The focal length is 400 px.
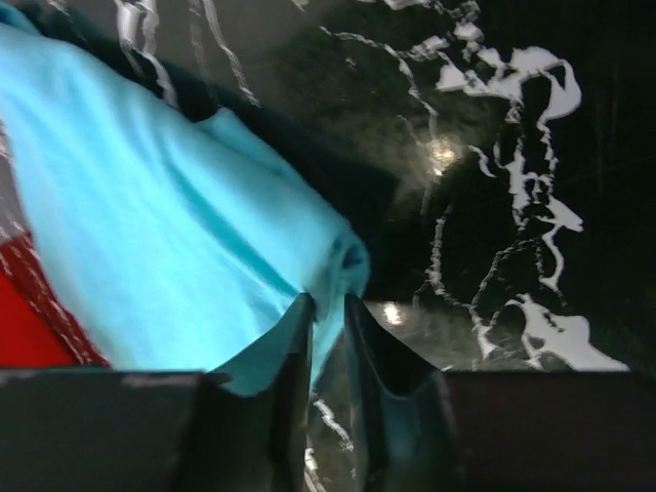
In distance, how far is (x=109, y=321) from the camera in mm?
244

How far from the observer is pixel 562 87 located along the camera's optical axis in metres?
0.085

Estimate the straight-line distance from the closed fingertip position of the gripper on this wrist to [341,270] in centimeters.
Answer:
1.8

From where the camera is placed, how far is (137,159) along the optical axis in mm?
154

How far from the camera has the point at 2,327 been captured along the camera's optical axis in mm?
479

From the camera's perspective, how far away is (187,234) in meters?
0.164

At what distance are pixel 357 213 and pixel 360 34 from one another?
0.053 metres

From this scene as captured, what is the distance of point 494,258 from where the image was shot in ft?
0.372

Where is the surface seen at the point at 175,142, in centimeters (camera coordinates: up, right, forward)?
(3.9, -5.6, 14.4)

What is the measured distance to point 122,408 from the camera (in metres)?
0.032

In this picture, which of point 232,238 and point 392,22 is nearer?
point 392,22

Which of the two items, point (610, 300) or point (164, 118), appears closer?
point (610, 300)

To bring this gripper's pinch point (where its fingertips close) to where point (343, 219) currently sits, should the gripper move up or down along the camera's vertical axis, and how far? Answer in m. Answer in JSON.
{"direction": "up", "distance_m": 0.029}

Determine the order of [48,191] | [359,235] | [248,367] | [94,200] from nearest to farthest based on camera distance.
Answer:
1. [248,367]
2. [359,235]
3. [94,200]
4. [48,191]

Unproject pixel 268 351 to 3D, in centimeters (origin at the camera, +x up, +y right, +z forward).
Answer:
(-2.3, -1.5, 9.1)

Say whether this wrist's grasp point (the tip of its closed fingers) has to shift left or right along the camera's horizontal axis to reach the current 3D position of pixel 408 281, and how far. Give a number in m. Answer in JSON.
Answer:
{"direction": "right", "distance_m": 0.027}

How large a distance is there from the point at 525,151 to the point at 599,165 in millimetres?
16

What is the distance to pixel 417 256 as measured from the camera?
12.8 centimetres

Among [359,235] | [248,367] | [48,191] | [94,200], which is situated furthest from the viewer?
[48,191]

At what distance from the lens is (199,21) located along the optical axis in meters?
0.134

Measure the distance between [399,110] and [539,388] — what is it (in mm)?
90

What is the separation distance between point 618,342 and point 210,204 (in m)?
0.133

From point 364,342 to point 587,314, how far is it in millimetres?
61

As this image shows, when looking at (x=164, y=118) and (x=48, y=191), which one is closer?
(x=164, y=118)

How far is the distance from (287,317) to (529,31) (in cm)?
9.2

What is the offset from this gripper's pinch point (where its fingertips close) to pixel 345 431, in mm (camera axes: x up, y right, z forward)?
(-74, 9, 57)

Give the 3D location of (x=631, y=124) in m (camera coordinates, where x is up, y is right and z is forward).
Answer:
(0.026, 0.062, 0.081)
